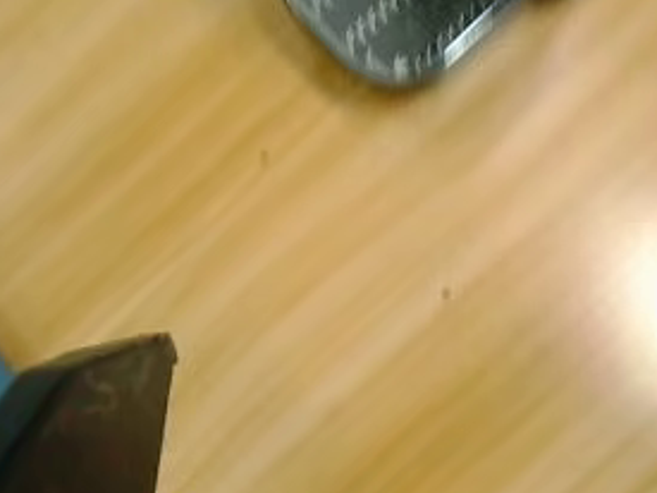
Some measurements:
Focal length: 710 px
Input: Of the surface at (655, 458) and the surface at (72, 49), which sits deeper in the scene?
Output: The surface at (72, 49).
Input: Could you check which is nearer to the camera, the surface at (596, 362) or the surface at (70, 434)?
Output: The surface at (70, 434).
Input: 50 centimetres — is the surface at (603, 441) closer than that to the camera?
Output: Yep.
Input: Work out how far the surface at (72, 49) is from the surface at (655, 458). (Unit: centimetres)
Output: 30.5 centimetres.
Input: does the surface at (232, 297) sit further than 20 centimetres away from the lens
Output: Yep.
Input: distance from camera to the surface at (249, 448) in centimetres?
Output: 30.2 centimetres.
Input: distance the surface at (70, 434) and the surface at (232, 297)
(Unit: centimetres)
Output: 22.3 centimetres.
